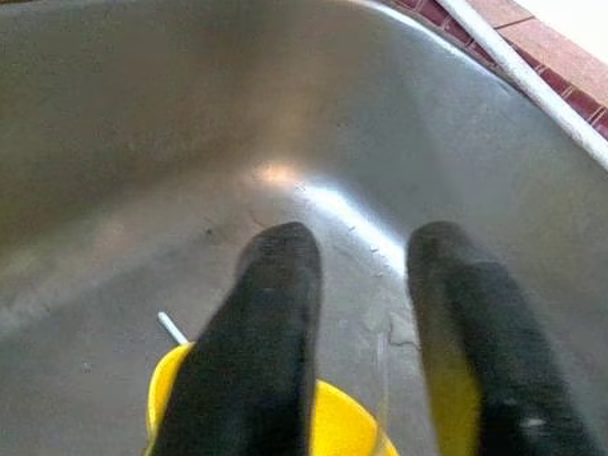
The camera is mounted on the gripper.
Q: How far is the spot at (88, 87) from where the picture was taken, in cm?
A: 24
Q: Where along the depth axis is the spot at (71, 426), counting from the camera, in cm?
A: 25
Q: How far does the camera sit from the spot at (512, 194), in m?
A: 0.28
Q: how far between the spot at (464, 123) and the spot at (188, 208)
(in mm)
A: 172
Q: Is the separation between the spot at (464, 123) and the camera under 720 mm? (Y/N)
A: Y
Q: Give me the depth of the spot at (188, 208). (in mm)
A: 333
